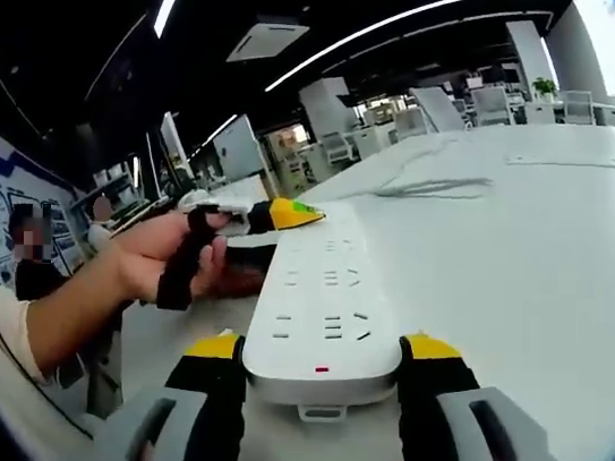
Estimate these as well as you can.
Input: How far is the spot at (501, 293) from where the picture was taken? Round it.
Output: ~4 inches
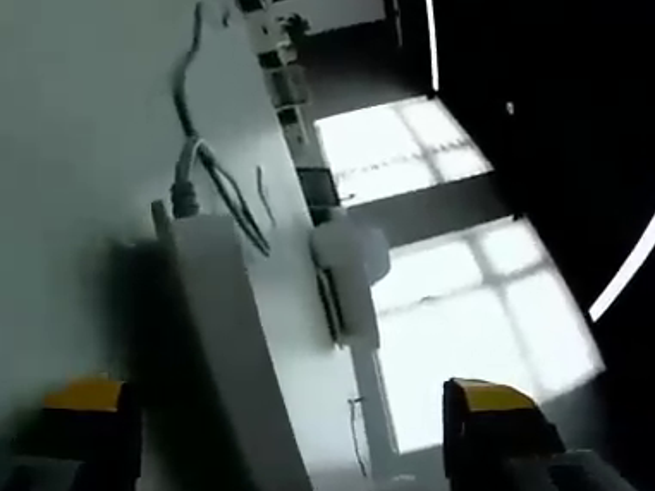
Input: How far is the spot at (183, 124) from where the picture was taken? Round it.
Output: ~9 inches
